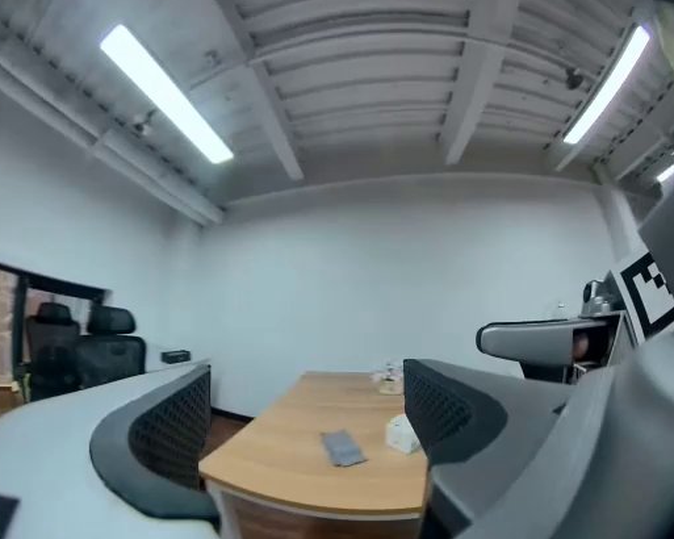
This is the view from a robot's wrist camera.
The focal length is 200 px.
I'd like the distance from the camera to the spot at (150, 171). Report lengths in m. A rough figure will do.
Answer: 1.2m
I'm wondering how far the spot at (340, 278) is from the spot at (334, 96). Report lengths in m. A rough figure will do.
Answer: 1.7m
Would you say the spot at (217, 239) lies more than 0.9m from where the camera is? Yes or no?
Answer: Yes
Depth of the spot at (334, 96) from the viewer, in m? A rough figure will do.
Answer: 1.4m
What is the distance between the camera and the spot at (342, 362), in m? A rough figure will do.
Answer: 1.8m
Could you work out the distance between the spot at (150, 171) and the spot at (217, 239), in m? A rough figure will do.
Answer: 1.1m
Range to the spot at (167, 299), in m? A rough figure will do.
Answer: 2.1m
